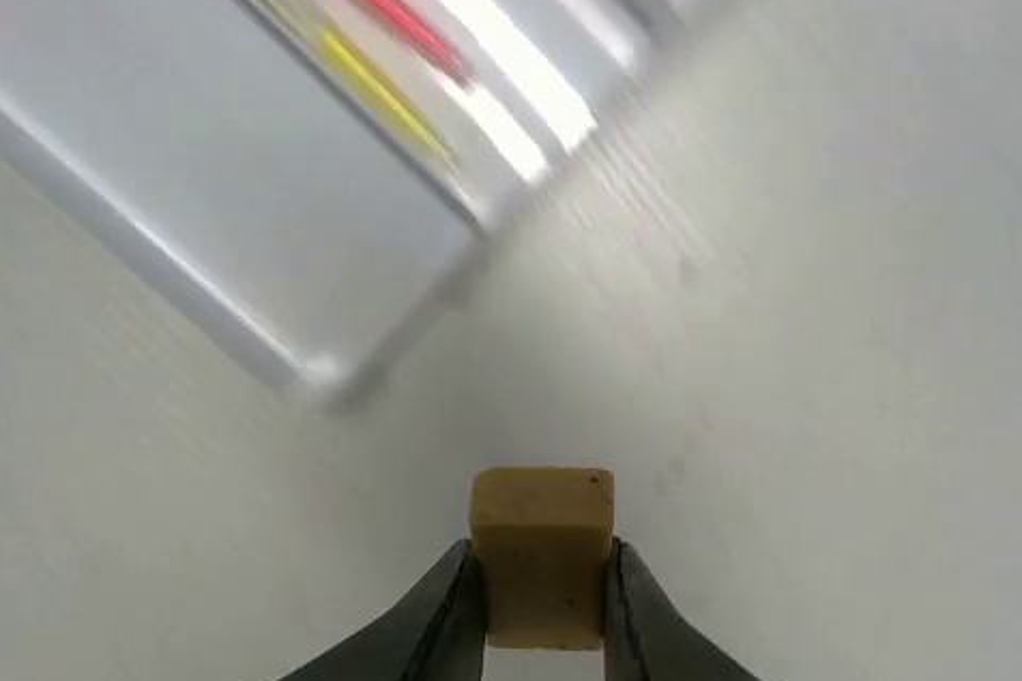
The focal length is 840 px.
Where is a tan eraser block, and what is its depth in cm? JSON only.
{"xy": [542, 518], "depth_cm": 13.0}
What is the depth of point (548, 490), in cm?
13.4
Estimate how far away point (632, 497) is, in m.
0.303
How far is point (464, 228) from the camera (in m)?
0.273
